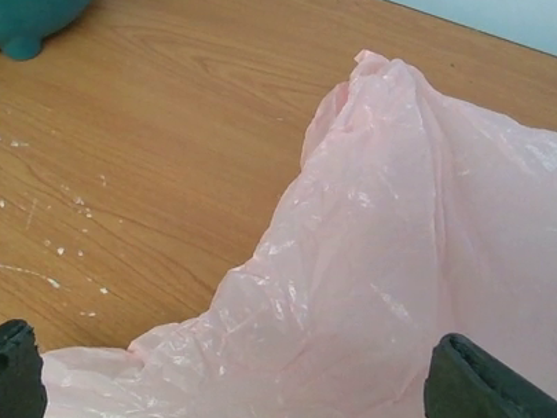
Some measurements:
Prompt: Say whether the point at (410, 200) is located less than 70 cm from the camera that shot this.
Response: yes

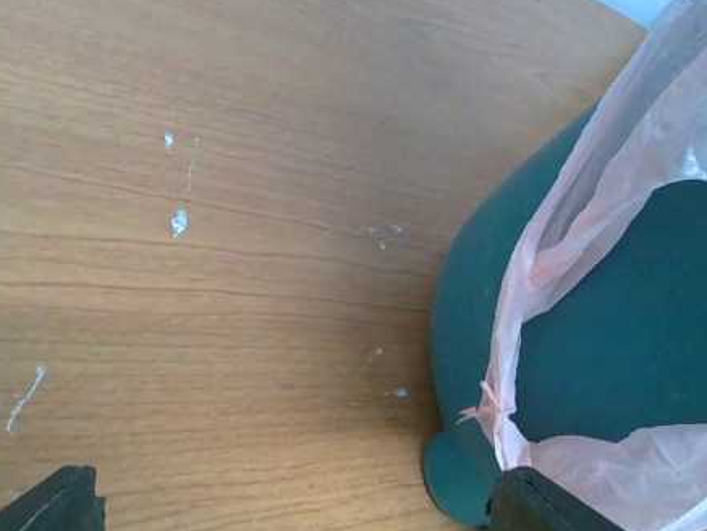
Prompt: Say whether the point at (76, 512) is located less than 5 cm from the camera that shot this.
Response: no

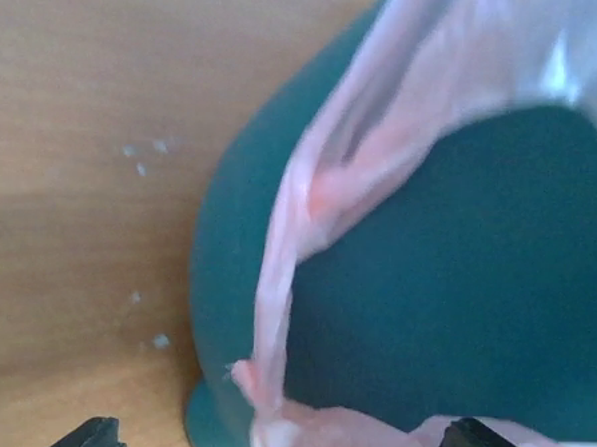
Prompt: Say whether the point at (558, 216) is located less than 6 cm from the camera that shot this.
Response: no

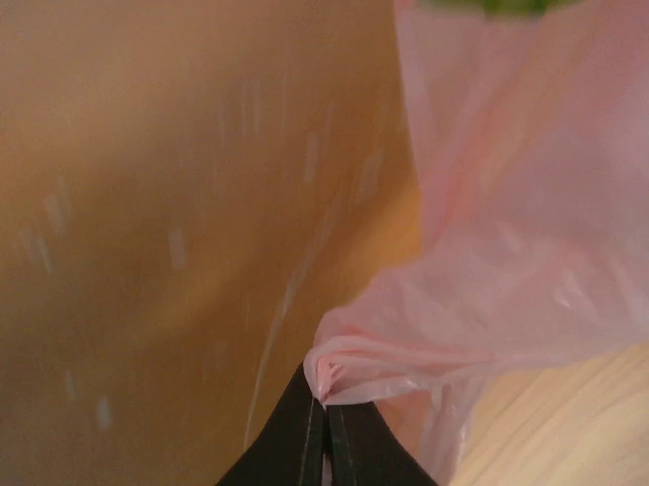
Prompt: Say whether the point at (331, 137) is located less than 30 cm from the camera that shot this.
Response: yes

